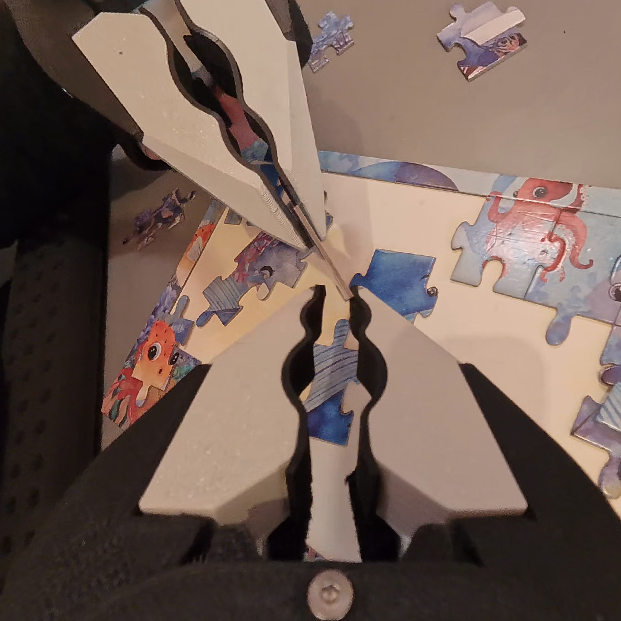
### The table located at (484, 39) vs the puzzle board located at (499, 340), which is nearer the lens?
The puzzle board.

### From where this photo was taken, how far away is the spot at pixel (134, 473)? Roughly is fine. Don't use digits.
Seven centimetres.

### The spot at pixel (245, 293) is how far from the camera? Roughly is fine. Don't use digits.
Twenty-five centimetres.

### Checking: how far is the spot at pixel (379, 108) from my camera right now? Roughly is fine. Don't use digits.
Twenty-five centimetres.

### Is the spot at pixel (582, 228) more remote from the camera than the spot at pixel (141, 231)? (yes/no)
No.

